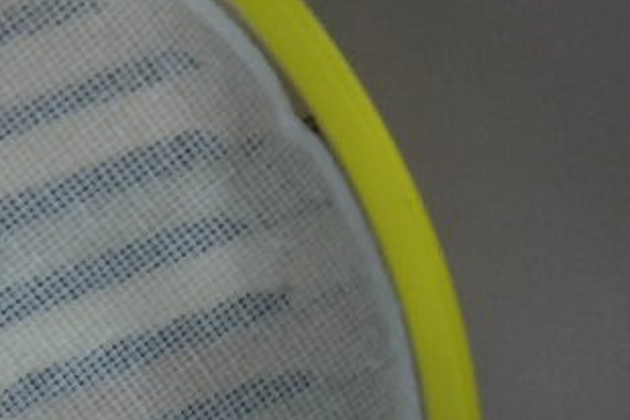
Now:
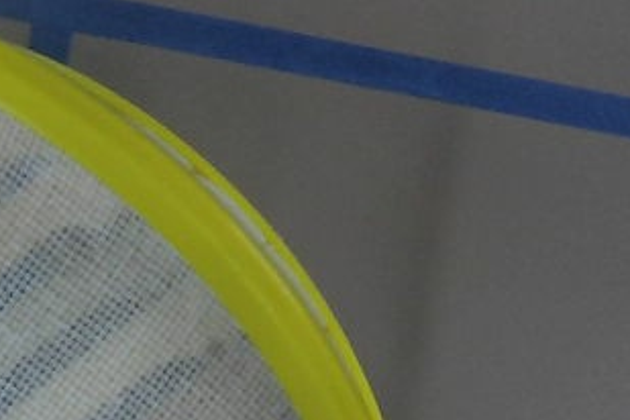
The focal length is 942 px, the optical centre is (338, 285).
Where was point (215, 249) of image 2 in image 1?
moved
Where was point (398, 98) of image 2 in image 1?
out of view
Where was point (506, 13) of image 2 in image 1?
out of view
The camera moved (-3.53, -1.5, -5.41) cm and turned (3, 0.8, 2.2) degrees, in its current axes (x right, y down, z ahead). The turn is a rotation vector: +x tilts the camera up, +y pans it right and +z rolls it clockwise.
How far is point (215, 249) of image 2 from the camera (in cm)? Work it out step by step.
Same point in image 1: it moved, so can't triangulate
Depth ≈ 11.8 cm
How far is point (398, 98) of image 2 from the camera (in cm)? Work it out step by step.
Same point in image 1: out of view, so can't triangulate
Depth ≈ 22.9 cm
